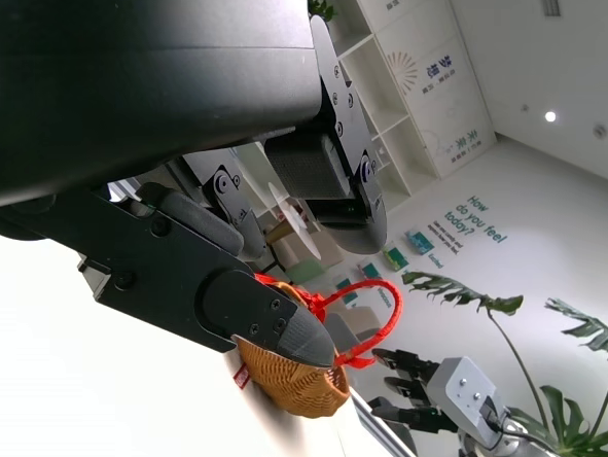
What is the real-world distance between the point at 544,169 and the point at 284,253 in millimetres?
2355

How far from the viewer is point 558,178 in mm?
3267

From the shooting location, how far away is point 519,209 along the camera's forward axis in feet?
10.799

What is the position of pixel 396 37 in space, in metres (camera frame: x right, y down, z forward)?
(0.792, -1.636, 3.428)

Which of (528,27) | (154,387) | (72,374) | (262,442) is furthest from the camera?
(528,27)

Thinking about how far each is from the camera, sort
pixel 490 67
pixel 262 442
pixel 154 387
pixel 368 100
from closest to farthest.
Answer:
pixel 154 387
pixel 262 442
pixel 490 67
pixel 368 100

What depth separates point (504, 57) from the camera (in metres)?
3.138

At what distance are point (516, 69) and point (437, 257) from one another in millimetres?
1627

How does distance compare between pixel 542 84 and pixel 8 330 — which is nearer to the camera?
pixel 8 330

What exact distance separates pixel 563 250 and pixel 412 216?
1.399 metres

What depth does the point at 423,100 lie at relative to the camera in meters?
3.708

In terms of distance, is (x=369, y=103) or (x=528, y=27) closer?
(x=528, y=27)

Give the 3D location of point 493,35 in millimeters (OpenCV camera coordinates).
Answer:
(1476, -1507, 3088)

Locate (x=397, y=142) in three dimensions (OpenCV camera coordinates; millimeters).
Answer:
(947, -870, 4083)

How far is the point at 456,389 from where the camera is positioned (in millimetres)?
373

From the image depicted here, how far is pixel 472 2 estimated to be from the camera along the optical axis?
120.86 inches

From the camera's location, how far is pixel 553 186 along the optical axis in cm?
324.1

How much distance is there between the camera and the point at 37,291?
0.304 m

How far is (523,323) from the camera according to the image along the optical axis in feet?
8.827

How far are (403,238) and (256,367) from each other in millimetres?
3483

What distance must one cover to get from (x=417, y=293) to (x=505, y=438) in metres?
2.998

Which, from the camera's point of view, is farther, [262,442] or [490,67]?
[490,67]

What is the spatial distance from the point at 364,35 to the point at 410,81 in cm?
57.6
